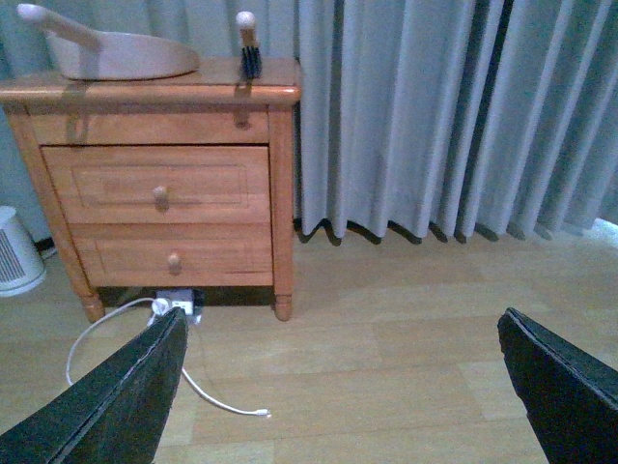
### Tell me the distance between the camera and pixel <421, 157>. Report lengths in millimetres. Return JSON.
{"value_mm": 1001}

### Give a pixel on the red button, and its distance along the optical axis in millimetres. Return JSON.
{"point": null, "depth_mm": null}

### Check whether the camera can see a wood floor. Return JSON.
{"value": true}

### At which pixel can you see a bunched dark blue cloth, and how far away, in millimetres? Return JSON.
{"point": null, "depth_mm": null}

